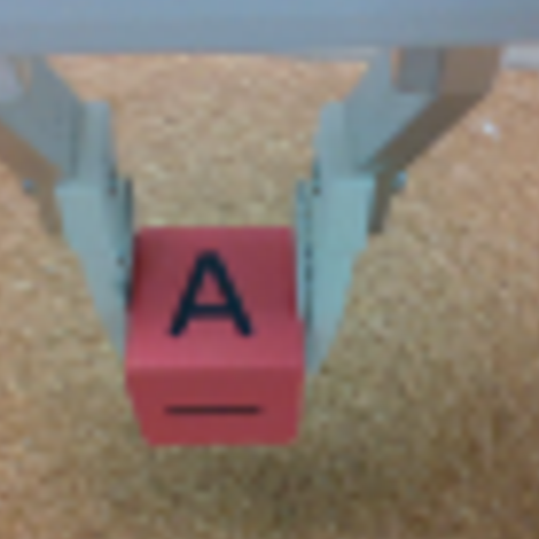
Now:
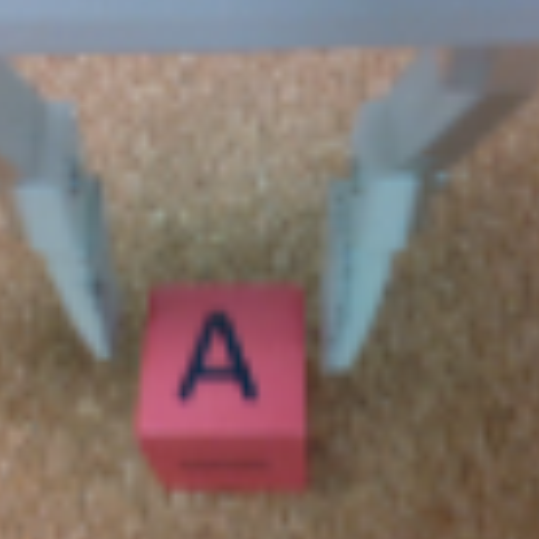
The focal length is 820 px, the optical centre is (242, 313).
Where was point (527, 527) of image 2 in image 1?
[511, 503]
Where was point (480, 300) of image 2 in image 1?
[509, 339]
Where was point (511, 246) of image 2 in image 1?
out of view
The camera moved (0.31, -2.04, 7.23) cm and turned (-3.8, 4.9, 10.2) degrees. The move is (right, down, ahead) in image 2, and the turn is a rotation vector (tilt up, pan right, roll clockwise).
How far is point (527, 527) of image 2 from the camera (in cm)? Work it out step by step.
Match in image 1: (511, 503)
Lens distortion: small
With the camera's turn undone = (511, 503) rotated by (3.8, -4.9, -10.2) degrees = (456, 400)
Shift in y = 400 - 527 = -127 px
Pixels from centre = 400 - 313 = 87 px
Depth = (focal length * move down - pixels from centre * move ahead) / shift = (820 * (-2.04) - 87 * 7.23) / (-127) = (-1672.8 - 629.01) / (-127) = -2301.81 / (-127) = 18.1 cm
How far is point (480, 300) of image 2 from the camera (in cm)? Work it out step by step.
Match in image 1: (509, 339)
Lens distortion: small
With the camera's turn undone = (509, 339) rotated by (3.8, -4.9, -10.2) degrees = (430, 244)
Shift in y = 244 - 300 = -56 px
Pixels from centre = 244 - 313 = -69 px
Depth = (focal length * move down - pixels from centre * move ahead) / shift = (820 * (-2.04) - (-69) * 7.23) / (-56) = (-1672.8 - (-498.87)) / (-56) = -1173.93 / (-56) = 21.0 cm
